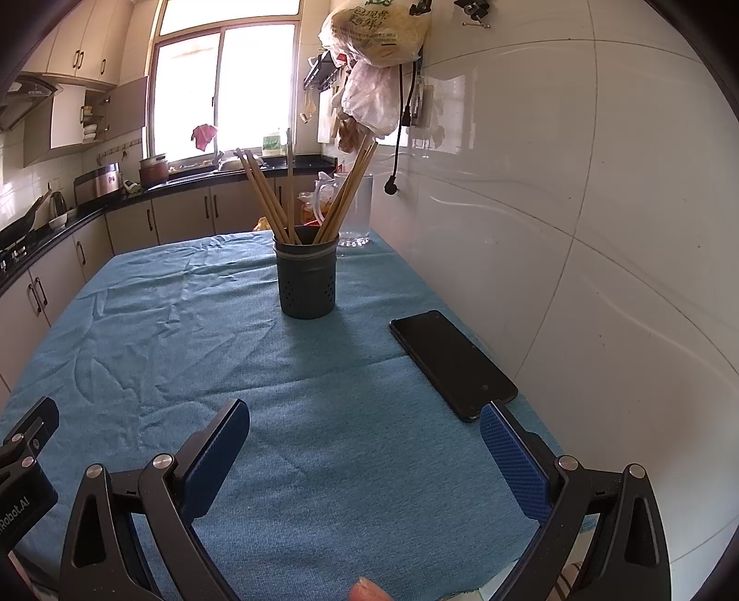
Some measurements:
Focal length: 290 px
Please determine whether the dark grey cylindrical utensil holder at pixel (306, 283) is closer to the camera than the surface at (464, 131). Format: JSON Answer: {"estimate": true}
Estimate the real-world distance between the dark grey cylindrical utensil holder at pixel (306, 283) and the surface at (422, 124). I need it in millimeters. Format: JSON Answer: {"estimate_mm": 537}
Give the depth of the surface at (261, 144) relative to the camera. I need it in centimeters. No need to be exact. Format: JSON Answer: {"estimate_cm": 166}
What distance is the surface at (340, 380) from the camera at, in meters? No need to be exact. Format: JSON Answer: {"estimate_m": 0.28}
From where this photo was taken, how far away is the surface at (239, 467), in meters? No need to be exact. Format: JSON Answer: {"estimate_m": 0.19}
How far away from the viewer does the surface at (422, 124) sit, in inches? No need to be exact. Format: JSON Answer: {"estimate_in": 22}
